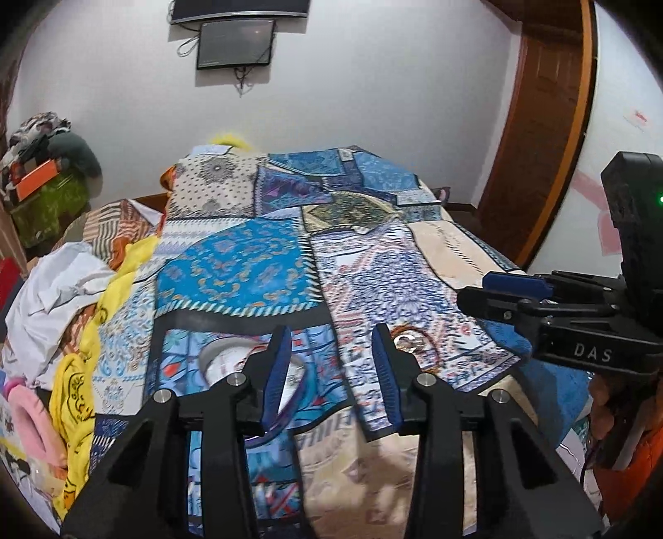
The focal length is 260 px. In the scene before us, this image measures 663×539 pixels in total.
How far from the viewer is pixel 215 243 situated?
35.9 centimetres

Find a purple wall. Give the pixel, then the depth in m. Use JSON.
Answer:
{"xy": [224, 361], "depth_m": 0.213}

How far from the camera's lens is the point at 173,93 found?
0.943 metres

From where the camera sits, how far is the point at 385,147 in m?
1.582

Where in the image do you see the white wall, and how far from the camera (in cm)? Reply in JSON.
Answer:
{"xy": [373, 83], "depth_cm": 125.3}

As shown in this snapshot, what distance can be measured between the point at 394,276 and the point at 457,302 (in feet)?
0.490

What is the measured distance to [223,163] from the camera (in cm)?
58.9

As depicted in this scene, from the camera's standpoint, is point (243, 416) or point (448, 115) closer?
point (243, 416)

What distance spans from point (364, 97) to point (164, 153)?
1247mm

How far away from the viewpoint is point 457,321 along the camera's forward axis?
0.849 ft

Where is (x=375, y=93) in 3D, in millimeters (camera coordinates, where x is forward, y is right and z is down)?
(1301, 269, -1085)

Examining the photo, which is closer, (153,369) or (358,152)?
(153,369)

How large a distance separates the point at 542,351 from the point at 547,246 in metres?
1.356

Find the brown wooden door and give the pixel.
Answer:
(539, 125)

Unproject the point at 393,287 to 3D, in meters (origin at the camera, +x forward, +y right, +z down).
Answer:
(0.282, 0.069, 0.023)

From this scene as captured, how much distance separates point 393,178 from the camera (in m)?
0.791

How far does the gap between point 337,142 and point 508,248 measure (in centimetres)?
152.7

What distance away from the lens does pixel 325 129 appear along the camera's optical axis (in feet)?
4.577

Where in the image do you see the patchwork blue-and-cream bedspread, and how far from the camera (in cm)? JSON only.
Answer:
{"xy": [249, 270], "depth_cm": 33.8}

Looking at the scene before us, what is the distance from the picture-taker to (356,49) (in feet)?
3.530
